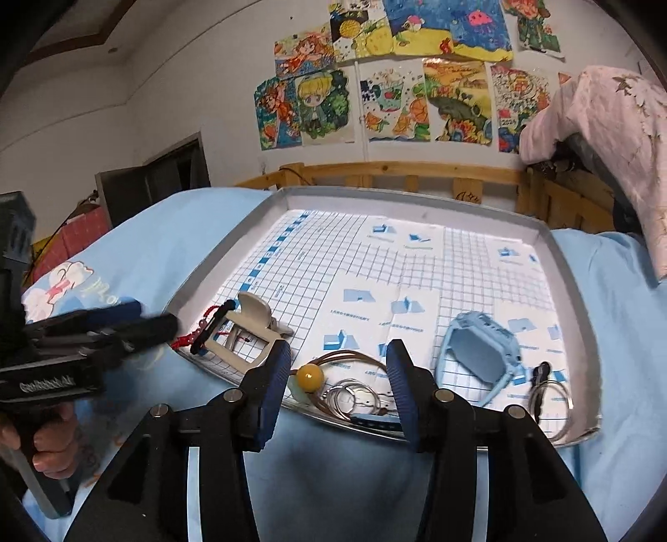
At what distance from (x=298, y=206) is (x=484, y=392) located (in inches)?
11.88

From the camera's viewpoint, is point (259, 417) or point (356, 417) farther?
point (356, 417)

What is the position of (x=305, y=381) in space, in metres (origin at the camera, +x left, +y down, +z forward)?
(0.018, 0.059, 0.145)

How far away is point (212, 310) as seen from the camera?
221 mm

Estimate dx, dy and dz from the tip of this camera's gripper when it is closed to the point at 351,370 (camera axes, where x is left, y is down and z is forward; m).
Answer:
(-0.009, 0.024, 0.038)

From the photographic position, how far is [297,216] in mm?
322

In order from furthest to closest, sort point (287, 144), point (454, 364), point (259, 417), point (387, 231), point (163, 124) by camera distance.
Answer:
point (163, 124) → point (287, 144) → point (387, 231) → point (454, 364) → point (259, 417)

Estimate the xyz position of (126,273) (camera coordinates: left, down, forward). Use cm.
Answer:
(25.9, -1.1, 24.1)

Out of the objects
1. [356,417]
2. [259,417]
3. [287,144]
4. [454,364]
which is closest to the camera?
[259,417]

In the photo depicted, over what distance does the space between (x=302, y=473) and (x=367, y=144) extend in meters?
1.072

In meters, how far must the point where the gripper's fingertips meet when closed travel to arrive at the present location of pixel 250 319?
0.074

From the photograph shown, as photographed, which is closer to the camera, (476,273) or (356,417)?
(356,417)

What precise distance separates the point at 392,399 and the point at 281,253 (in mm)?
183

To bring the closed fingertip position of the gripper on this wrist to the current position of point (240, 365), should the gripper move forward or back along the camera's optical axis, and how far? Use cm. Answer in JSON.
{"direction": "forward", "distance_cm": 2.1}

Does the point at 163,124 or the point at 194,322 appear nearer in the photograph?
the point at 194,322

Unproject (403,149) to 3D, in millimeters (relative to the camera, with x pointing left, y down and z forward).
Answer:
(-267, -521, 897)

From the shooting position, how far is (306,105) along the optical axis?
93.2 centimetres

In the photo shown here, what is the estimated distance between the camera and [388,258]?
0.801 feet

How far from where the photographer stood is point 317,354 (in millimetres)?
178

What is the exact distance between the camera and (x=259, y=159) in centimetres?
116.7

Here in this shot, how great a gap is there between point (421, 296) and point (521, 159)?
84.5 centimetres

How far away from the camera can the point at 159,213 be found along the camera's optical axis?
35.9 centimetres

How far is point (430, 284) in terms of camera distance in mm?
215

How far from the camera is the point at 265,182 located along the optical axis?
96.4 cm

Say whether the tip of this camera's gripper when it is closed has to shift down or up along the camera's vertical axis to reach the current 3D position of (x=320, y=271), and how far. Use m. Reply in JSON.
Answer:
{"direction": "up", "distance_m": 0.046}

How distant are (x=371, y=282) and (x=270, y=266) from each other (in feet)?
0.334

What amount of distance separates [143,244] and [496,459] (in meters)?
0.399
